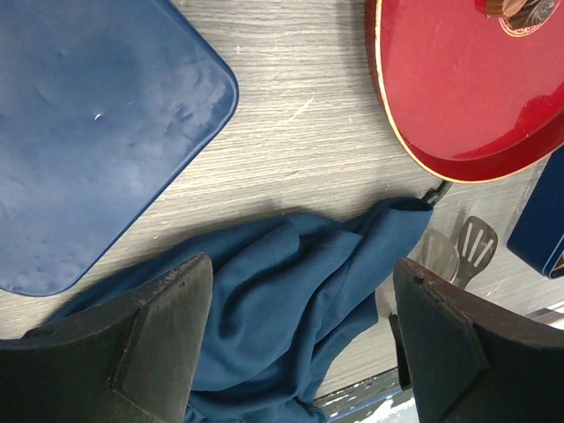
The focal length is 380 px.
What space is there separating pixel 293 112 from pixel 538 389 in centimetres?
21.9

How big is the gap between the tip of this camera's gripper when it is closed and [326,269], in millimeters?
153

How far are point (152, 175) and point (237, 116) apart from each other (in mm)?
62

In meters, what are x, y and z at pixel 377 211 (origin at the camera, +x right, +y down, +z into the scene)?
(0.081, 0.000, 0.316)

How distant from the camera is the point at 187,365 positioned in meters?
0.12

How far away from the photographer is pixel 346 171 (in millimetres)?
295

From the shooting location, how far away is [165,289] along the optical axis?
0.342 ft

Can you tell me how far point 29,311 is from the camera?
257 mm

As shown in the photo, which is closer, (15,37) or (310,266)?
(15,37)

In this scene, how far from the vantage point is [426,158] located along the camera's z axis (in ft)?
0.99

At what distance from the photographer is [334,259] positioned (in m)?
0.30

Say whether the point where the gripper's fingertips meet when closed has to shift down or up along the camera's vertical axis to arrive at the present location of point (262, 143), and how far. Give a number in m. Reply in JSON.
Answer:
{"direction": "up", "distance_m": 0.064}

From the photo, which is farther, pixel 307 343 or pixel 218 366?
pixel 307 343

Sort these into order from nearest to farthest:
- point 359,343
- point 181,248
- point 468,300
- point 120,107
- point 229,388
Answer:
point 468,300
point 120,107
point 181,248
point 229,388
point 359,343

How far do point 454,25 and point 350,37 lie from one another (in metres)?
0.08

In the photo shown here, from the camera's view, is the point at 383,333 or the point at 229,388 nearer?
the point at 229,388

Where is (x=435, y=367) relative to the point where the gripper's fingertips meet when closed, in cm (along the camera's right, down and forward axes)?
(3.3, 2.2, -5.3)

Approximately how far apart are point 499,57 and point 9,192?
13.52 inches

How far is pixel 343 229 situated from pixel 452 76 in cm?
14.5

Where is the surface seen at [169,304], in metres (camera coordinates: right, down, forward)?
(-0.030, 0.025, 0.104)

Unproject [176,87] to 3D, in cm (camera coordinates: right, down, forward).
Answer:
(-5.6, -6.6, 20.7)

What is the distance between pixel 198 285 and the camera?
0.13 m

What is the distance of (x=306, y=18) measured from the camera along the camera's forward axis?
221mm

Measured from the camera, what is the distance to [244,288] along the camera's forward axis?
0.27 m

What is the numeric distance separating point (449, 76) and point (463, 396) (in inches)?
10.34

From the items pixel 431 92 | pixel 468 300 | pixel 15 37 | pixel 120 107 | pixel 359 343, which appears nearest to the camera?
pixel 468 300

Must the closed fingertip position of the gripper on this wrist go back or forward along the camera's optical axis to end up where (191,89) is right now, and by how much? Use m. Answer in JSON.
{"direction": "forward", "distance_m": 0.061}
